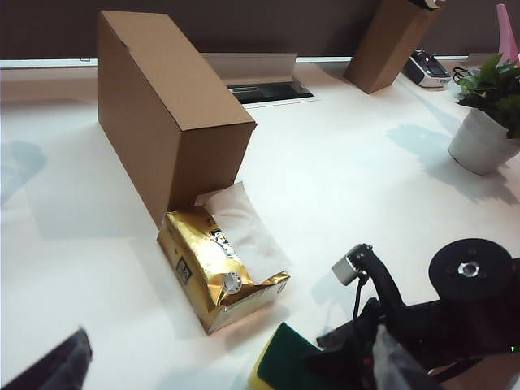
What about the tissue pack @ [221, 292], within 52cm of the jaw tips? (Y/N) Y
Sideways adjustment for the sponge @ [279, 370] (centimeters)? Answer in a sentence. The lateral offset of the sponge @ [279, 370] from the gripper fingertips is 2.0cm to the right.
What is the forward (approach-axis) distance from the jaw tips to the brown cardboard box @ [177, 129] (centimeters)? Answer in a sentence. The forward offset of the brown cardboard box @ [177, 129] from the gripper's fingertips along the tool axis is 28.2cm.
Does the ray from the fingers go within 4.8cm of the brown cardboard box @ [177, 129]? (Y/N) N
how far do the fingers have to go forward to get to the sponge @ [279, 370]
Measure in centimeters. Answer in a sentence. In the gripper's forward direction, the gap from the tips to the sponge @ [279, 370] measures 17.9cm.
In the wrist cam, what up/down offset separates the end effector's pointing axis from the sponge @ [279, 370] (centimeters)? Answer in a sentence. In the wrist camera image, the vertical offset of the sponge @ [279, 370] from the gripper's pointing line is 25.7cm down.
